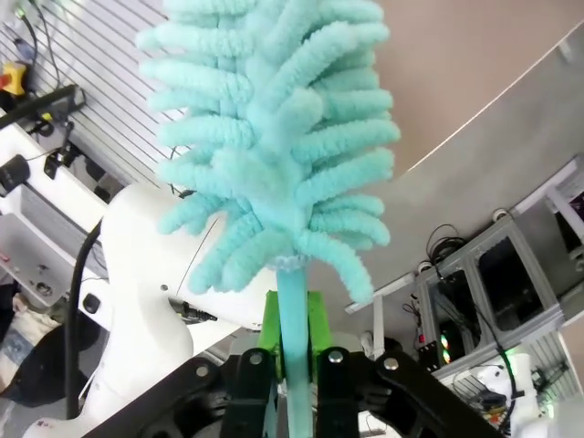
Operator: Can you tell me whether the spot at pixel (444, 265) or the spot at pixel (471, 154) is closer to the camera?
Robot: spot at pixel (471, 154)
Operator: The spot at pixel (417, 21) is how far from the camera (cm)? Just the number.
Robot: 36.1
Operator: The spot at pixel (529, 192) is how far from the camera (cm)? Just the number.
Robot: 130.5
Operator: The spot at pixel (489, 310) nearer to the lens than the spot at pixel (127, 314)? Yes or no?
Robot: No
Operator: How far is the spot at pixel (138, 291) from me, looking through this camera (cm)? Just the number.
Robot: 33.4
